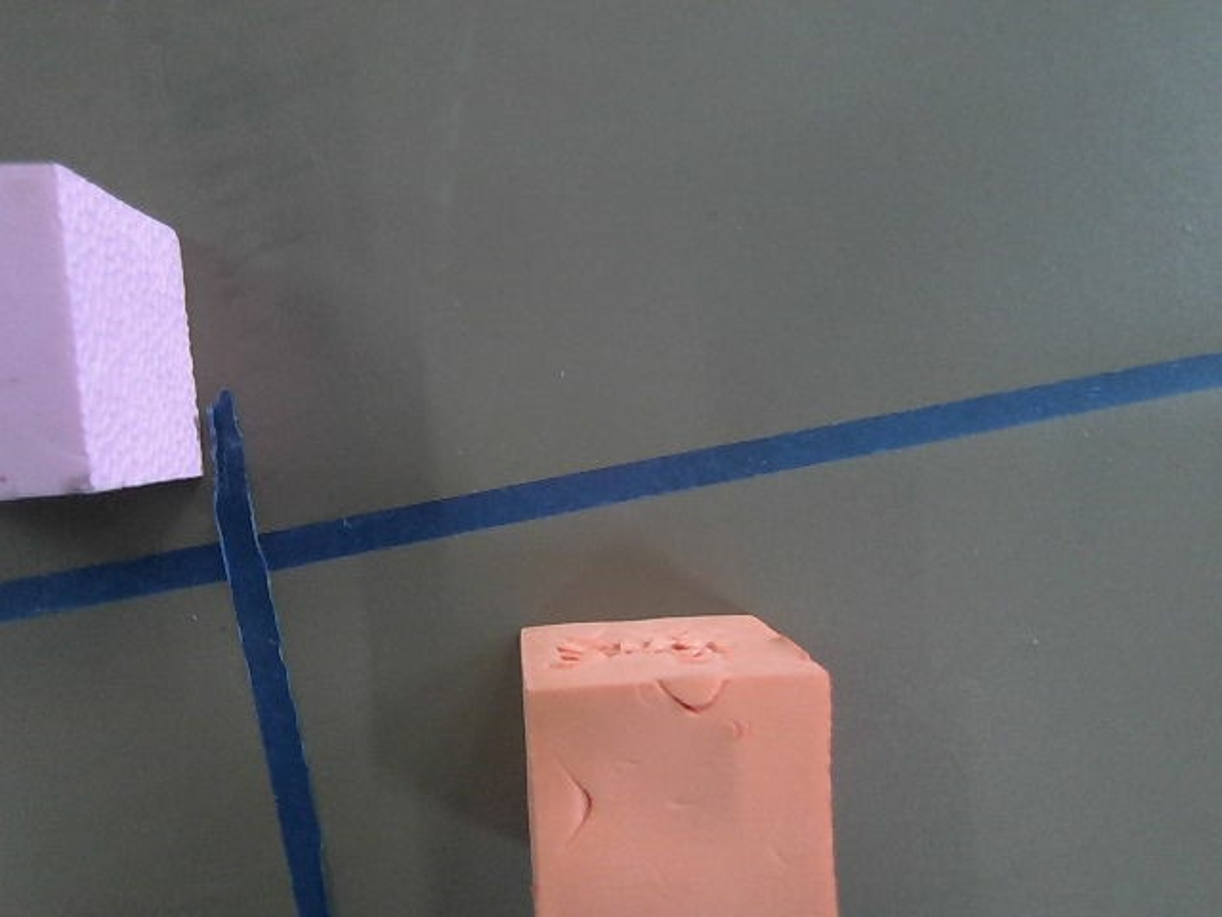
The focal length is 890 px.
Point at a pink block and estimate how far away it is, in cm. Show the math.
Location: (100, 415)
Endpoints: (101, 190), (101, 490)
Apparent size = 490 - 190 = 300 px
True size: about 6.1 cm
Distance = focal length * true size / apparent size = 890 * 6.1 / 300 = 18.1 cm
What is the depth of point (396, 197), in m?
0.22
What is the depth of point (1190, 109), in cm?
24.7
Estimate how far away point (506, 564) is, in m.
0.23
